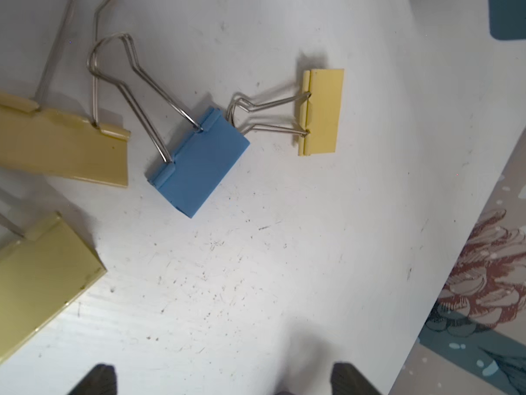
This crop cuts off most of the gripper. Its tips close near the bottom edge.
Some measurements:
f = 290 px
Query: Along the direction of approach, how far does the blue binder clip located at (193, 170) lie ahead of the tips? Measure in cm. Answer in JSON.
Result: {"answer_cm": 8.1}
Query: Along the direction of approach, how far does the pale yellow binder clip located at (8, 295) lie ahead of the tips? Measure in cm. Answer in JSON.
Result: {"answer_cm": 2.4}
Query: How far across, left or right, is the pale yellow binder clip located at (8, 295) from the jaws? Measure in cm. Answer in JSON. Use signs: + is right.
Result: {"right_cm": -8.3}
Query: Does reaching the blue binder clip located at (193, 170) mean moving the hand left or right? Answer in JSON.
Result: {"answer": "left"}
